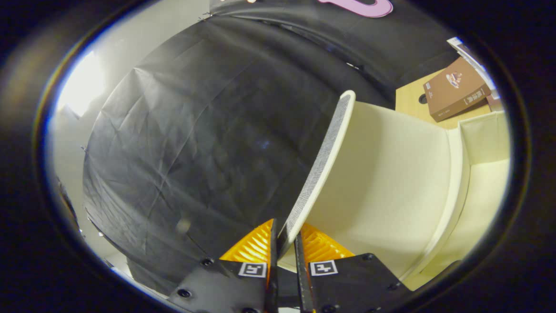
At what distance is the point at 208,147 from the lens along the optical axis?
486mm

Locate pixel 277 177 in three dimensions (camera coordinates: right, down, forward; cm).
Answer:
(-0.2, 7.9, 51.0)

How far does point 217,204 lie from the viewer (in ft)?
1.57

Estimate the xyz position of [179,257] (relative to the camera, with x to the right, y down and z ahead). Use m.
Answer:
(-0.444, 0.503, 0.438)

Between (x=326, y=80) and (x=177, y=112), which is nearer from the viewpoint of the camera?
(x=177, y=112)

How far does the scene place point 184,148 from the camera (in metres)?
0.47

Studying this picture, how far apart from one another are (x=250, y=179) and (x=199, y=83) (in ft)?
1.53

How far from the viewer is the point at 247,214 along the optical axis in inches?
19.18

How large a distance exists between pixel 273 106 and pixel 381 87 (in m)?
0.60

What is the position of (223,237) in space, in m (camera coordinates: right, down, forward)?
(-0.202, 0.335, 0.468)

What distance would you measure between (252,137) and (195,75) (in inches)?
15.79

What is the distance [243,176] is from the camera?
49.5 cm

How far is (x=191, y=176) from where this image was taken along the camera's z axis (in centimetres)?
47.2

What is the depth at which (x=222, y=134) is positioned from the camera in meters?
0.50

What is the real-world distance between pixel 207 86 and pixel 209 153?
0.964ft

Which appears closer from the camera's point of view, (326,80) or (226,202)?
(226,202)

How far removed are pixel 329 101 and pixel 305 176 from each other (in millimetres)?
347

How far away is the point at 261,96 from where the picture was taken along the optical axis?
0.52 metres

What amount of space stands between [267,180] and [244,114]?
0.881 ft

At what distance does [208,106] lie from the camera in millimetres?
494
